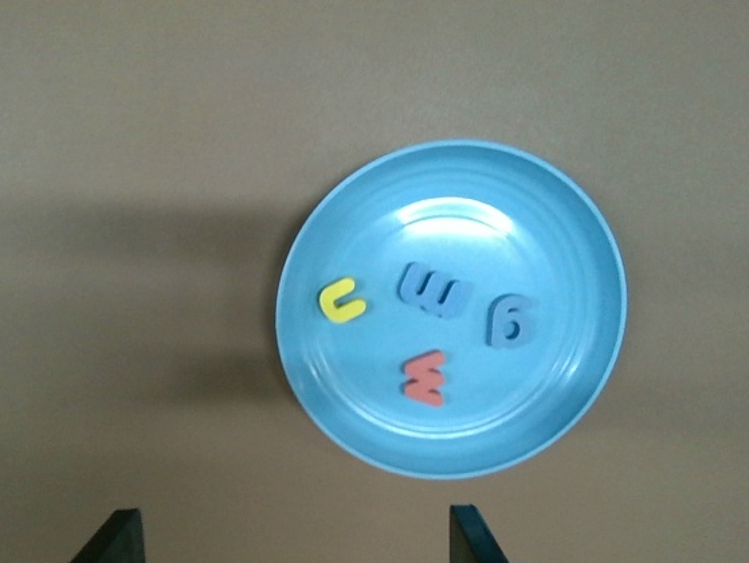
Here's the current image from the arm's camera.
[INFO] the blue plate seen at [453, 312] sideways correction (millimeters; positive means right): +84
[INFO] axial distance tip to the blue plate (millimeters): 149
